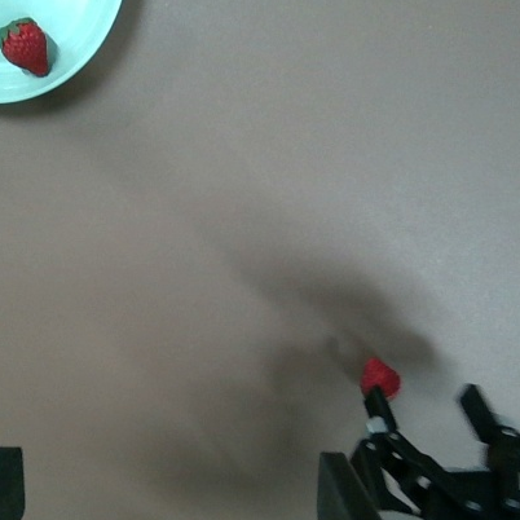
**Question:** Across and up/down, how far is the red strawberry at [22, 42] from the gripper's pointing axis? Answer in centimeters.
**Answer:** left by 11.0, up by 21.2

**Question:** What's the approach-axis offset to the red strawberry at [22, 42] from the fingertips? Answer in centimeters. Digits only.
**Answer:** 18.6

